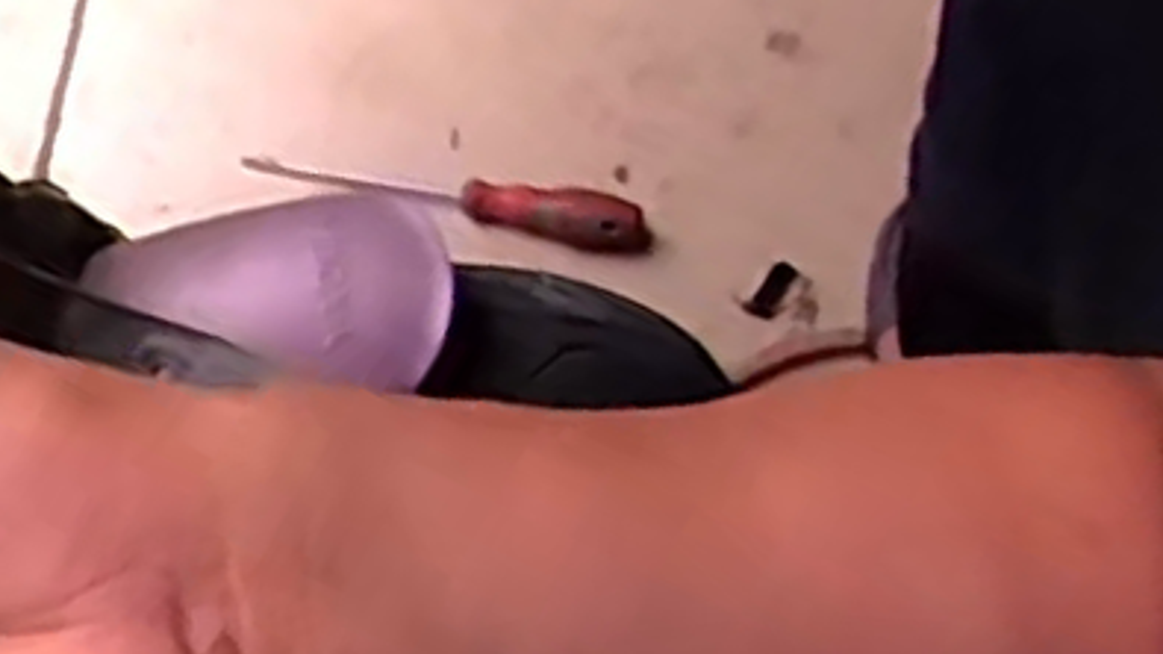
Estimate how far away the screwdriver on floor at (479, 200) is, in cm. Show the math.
Opposite edges: (248, 156), (653, 235)
True size ≈ 24.3 cm
Apparent size = sqrt((653 - 248)^2 + (235 - 156)^2) = 413 px
Focal length ≈ 1690 px
Depth = focal length * true size / apparent size = 1690 * 24.3 / 413 = 99.4 cm
